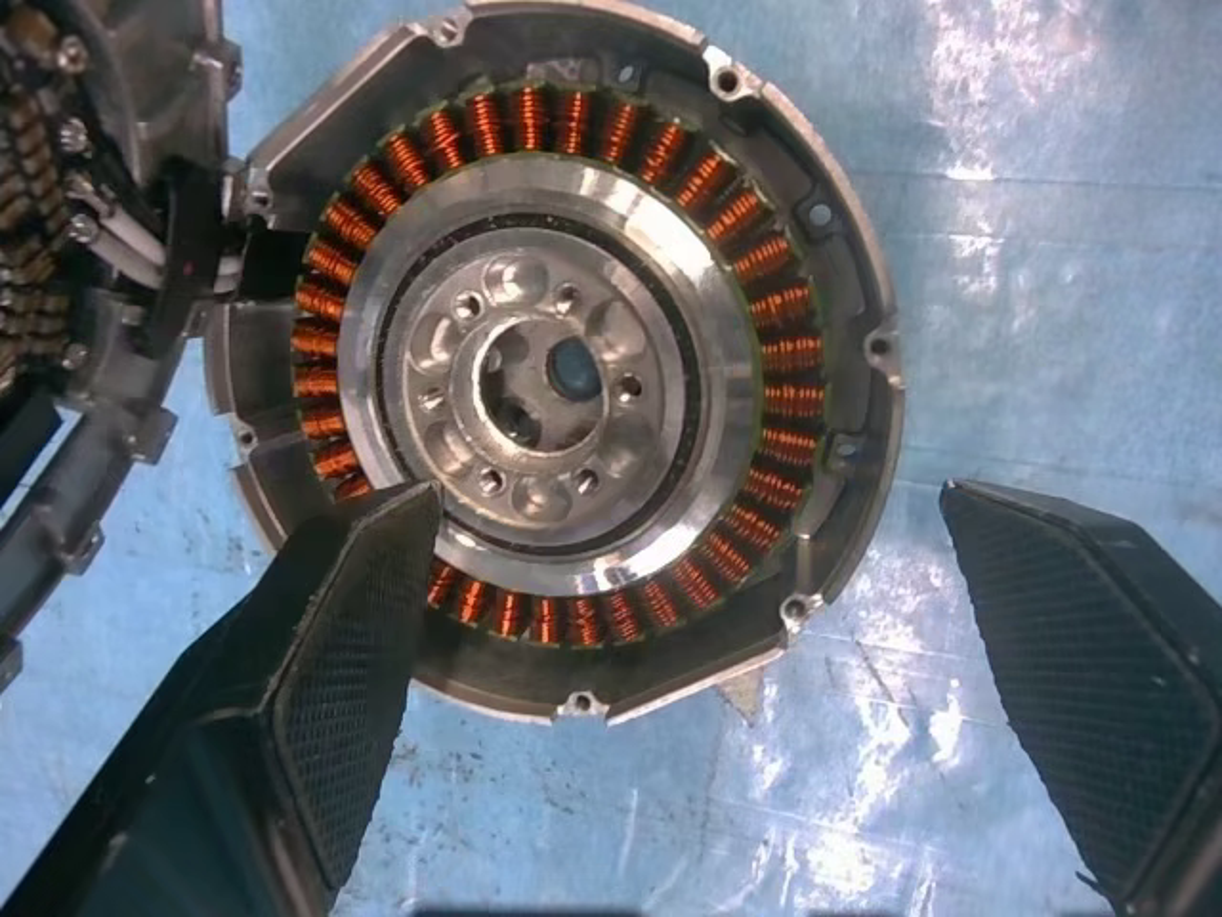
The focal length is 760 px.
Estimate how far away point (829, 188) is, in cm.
8.5
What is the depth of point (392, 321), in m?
0.105
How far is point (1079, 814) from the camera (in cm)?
7.3
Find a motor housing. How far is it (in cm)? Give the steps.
Position in the image: (575, 365)
Edges: (310, 102), (816, 608)
Span in the image = sqrt((816 - 310)**2 + (608 - 102)**2) = 716 px
Actual span ~ 9.2 cm
Distance from the camera = focal length * actual span / span in the image = 760 * 9.2 / 716 = 9.8 cm
